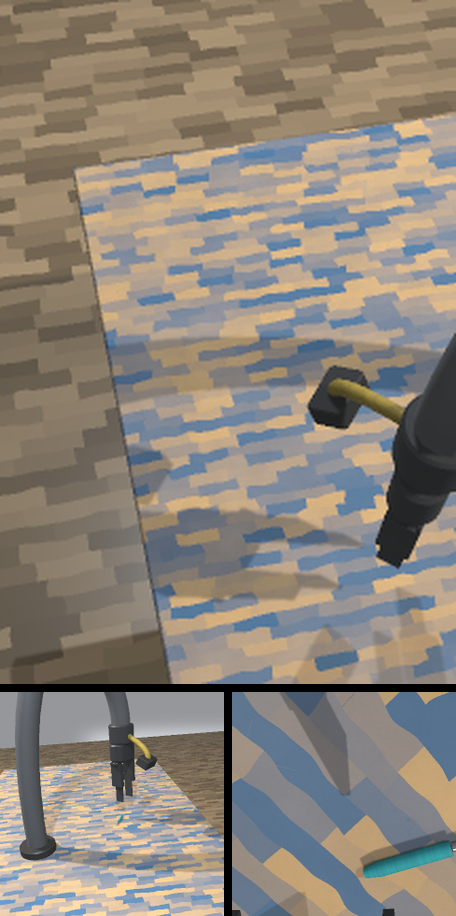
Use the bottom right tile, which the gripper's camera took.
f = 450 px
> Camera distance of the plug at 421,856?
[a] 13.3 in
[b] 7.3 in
b
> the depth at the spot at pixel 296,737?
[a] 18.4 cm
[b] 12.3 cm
a
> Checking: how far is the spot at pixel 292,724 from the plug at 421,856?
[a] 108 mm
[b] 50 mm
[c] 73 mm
c
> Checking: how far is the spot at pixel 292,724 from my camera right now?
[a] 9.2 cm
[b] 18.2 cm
b
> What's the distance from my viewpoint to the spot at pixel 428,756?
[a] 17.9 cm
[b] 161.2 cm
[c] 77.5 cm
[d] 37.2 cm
a
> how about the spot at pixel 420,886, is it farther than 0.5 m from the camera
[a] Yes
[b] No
b
